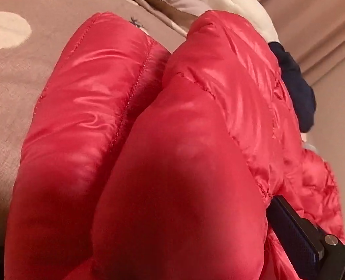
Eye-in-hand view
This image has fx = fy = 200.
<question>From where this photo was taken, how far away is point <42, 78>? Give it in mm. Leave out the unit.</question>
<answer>118</answer>
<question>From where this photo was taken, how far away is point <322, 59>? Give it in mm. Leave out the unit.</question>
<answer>1121</answer>
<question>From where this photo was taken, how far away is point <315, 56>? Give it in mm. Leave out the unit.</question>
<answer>1120</answer>
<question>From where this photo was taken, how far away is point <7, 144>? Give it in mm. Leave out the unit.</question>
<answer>81</answer>
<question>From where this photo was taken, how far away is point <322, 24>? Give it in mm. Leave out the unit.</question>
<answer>937</answer>
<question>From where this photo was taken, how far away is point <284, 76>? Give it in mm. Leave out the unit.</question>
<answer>534</answer>
